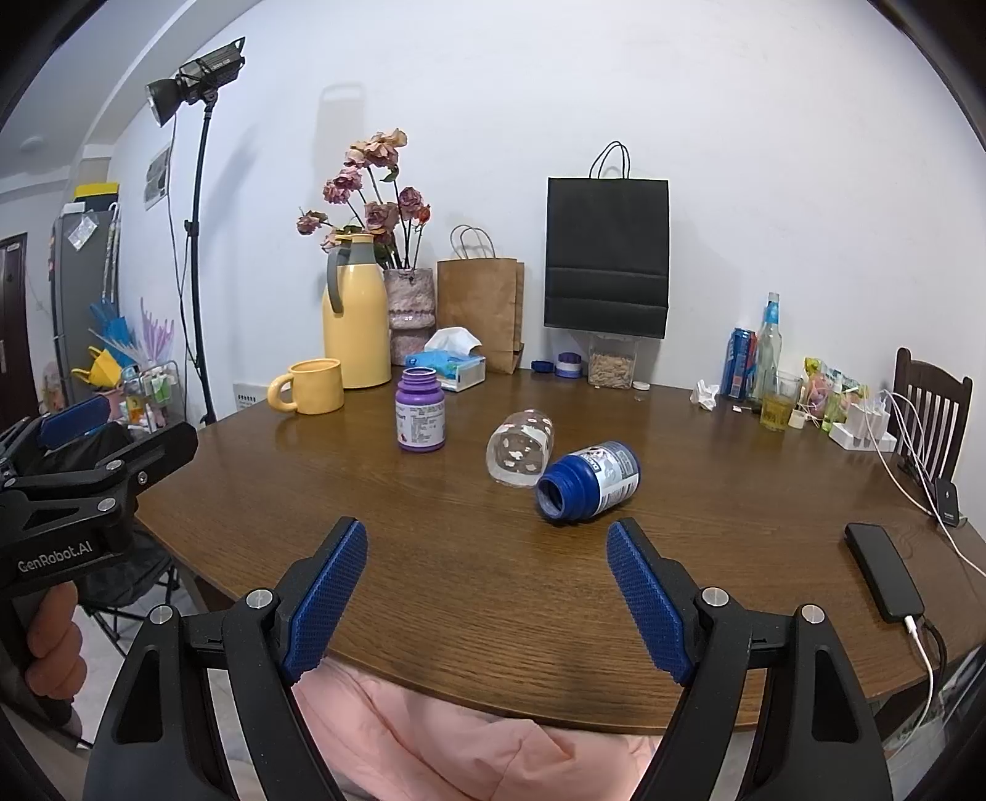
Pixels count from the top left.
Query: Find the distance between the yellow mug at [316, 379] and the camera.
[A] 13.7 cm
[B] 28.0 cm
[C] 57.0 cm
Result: C
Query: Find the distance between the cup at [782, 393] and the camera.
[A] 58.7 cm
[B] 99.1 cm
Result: A
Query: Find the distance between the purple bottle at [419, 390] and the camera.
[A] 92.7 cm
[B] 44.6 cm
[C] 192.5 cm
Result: B
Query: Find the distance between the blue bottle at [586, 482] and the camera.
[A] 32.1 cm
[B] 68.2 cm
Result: A
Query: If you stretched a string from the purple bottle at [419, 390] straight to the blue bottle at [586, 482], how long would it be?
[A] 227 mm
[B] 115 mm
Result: A
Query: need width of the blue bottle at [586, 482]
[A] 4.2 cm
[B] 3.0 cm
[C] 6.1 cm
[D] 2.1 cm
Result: C
